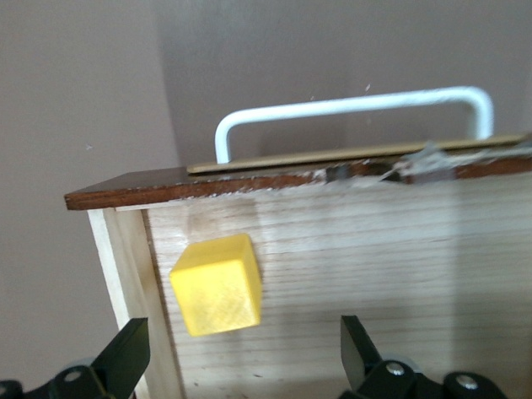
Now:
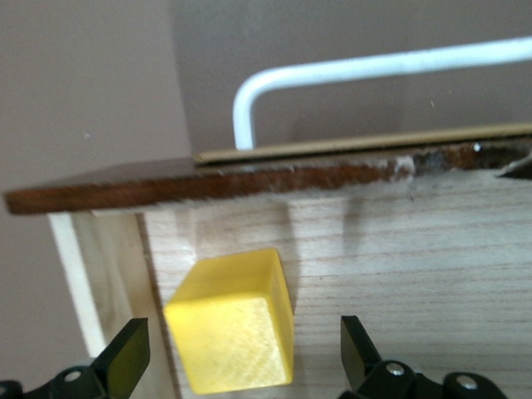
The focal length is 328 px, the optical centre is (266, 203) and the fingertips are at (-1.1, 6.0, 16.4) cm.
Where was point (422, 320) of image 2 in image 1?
[356, 284]
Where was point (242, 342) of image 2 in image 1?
[223, 296]
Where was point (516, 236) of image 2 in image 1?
[414, 220]
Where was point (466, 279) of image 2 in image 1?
[384, 252]
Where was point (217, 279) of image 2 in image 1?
[205, 255]
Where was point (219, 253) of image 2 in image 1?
[205, 238]
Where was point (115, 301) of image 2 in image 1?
[131, 273]
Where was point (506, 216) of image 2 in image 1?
[407, 206]
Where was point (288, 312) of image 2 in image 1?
[257, 280]
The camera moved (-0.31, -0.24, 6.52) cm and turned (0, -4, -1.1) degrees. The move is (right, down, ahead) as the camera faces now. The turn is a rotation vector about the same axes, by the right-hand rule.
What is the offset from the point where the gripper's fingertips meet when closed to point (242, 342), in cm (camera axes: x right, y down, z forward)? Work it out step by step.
In image 1: (223, 296)
Lens distortion: small
Corrected for the turn = (223, 296) rotated by (0, 4, 1.1) degrees = (244, 295)
Parallax in y = 295 - 342 = -47 px
Pixels from centre = 295 - 203 = 92 px
Depth = (focal length · move down - pixels from centre · move ahead) / parallax = (328 · (-0.24) - 92 · 6.52) / (-47) = (-78.72 - 599.84) / (-47) = -678.56 / (-47) = 14.4 cm
Right of the camera = (x - centre x) · depth / focal length = (242 - 266) · 14.4 / 328 = -1.1 cm
Down from the camera = (y - centre y) · depth / focal length = (342 - 203) · 14.4 / 328 = 6.1 cm
From the fingertips = (right, down, depth) - fingertips = (-1.1, 6.1, 14.4) - (-1.1, 6.0, 16.4) = (0.0, 0.1, -2.0) cm
If I closed now, would that point be between the fingertips? yes
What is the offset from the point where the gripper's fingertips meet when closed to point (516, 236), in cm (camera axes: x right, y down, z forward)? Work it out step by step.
In image 1: (414, 220)
Lens distortion: small
Corrected for the turn = (414, 220) rotated by (0, 4, 1.1) degrees = (442, 224)
Parallax in x = 442 - 516 = -74 px
Pixels from centre = 442 - 266 = 176 px
Depth = (focal length · move right - pixels from centre · move ahead) / parallax = (328 · (-0.31) - 176 · 6.52) / (-74) = (-101.68 - 1147.52) / (-74) = -1249.2 / (-74) = 16.9 cm
Right of the camera ≈ 13.1 cm
Down from the camera ≈ 1.7 cm
From the fingertips = (right, down, depth) - fingertips = (13.1, 1.7, 16.9) - (-1.1, 6.0, 16.4) = (14.2, -4.3, 0.5) cm
If I closed now, would that point be between the fingertips? no
